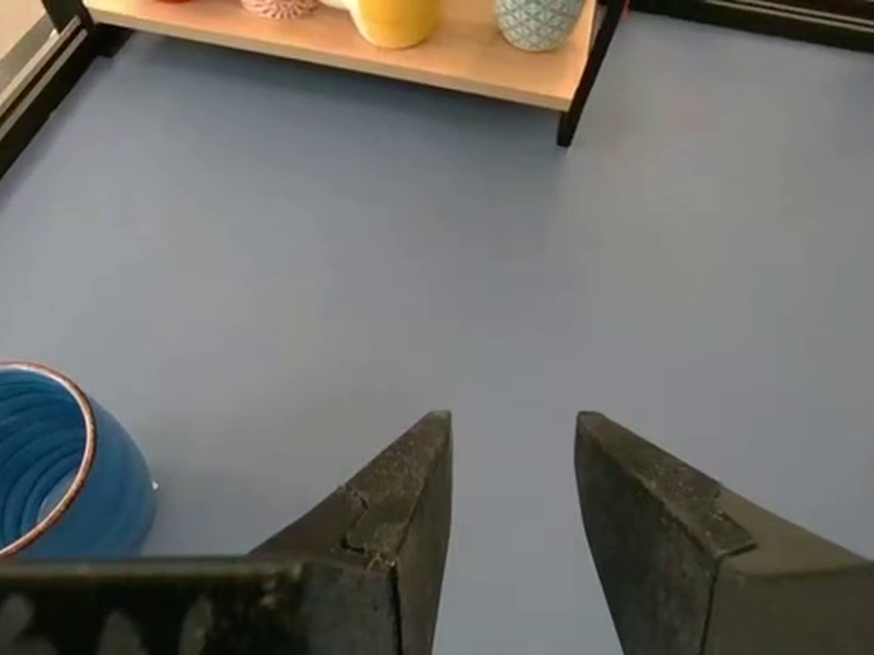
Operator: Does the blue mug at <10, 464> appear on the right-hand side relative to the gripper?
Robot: no
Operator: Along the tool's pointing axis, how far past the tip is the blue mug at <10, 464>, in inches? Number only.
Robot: 5.9
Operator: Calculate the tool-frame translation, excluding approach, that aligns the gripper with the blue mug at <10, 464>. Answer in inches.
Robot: 9.1 left, then 4.0 down
